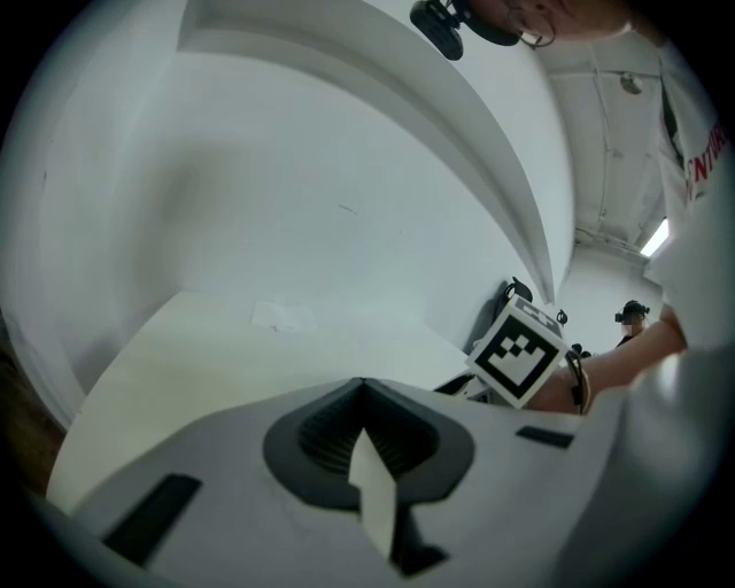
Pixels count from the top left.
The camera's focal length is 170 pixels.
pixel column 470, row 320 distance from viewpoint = 89.9 cm
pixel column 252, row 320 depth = 31.3 cm
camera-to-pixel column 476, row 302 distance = 84.8 cm
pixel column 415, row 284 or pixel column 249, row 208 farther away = pixel column 415, row 284
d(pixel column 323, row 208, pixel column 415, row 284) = 37.7 cm
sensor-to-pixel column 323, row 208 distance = 36.2 cm
